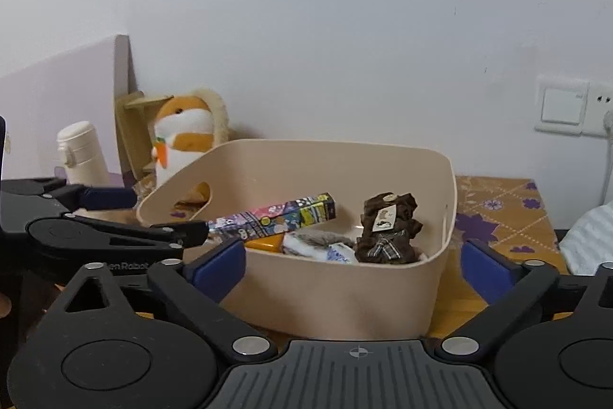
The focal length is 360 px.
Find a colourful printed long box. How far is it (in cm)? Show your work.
Pixel: (271, 220)
Edge pixels: (269, 205), (276, 233)
Size in pixels = √((276 − 269)² + (233 − 205)²) = 29 px
Physical size ≈ 3.3 cm
Depth = focal length × physical size ÷ size in pixels = 360 × 3.3 ÷ 29 = 41.0 cm
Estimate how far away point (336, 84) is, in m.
0.571
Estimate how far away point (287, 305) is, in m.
0.271
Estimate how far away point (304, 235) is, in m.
0.377
